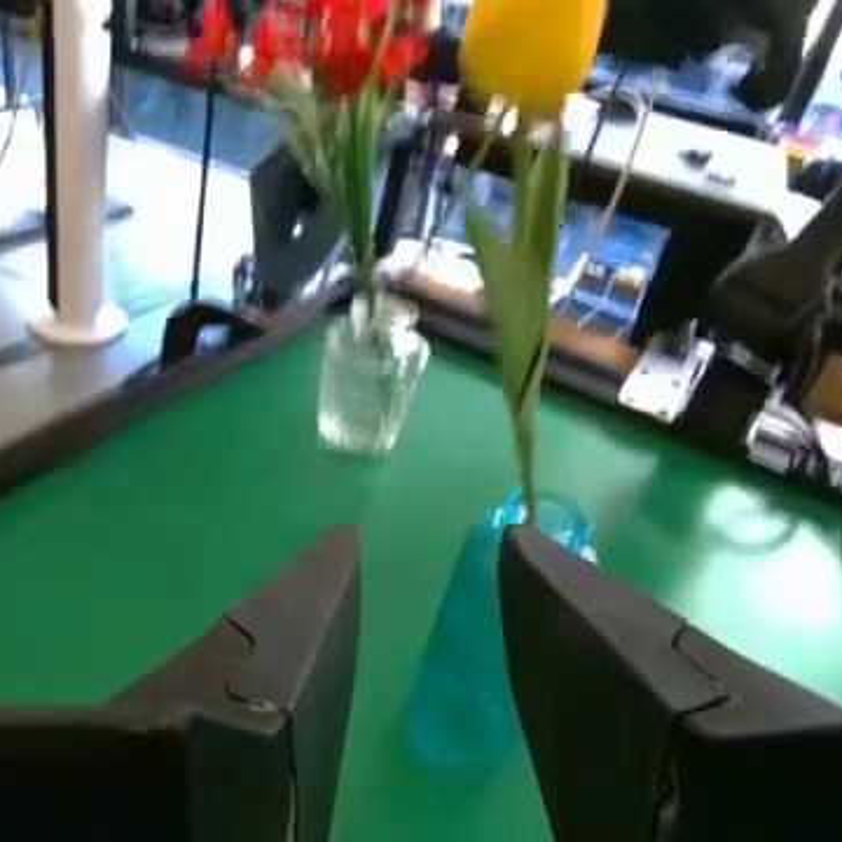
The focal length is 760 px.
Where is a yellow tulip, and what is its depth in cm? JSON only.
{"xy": [527, 36], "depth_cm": 17.3}
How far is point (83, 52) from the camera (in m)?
1.910
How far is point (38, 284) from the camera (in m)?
2.649
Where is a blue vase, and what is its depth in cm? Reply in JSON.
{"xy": [464, 735], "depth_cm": 34.1}
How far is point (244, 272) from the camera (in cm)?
277.7
